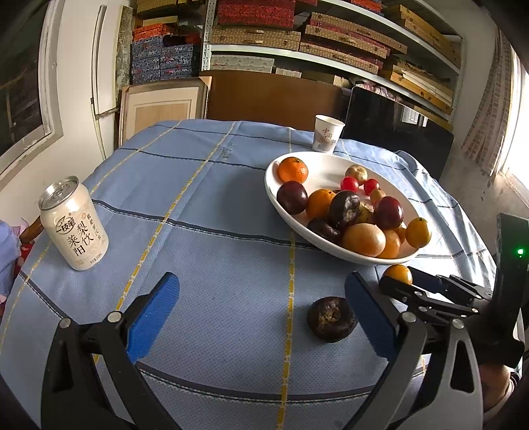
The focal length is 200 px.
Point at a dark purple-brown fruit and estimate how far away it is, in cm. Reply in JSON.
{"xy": [318, 226], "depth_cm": 20.0}
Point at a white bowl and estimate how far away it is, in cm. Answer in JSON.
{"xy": [327, 169], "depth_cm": 36.0}
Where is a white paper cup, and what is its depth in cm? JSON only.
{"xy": [327, 129], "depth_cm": 41.2}
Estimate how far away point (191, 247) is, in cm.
21.1
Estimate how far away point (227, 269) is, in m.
0.197
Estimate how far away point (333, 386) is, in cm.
11.7
